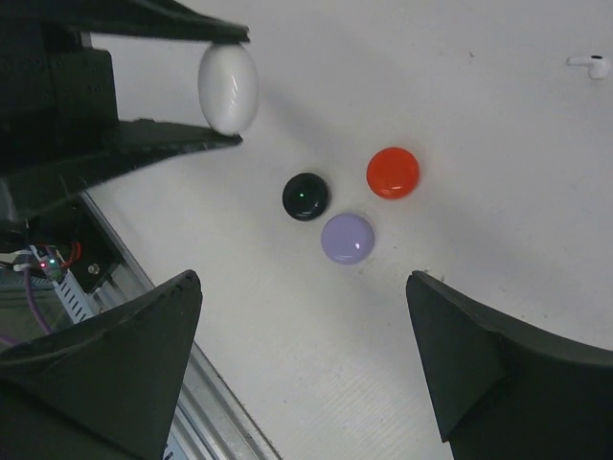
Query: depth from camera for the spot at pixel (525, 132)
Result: approx. 32.7 cm
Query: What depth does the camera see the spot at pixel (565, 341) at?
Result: approx. 7.8 cm
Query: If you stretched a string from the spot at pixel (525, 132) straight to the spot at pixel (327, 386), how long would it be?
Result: approx. 29.7 cm
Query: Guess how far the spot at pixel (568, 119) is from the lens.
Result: approx. 31.7 cm
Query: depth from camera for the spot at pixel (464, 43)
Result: approx. 35.3 cm
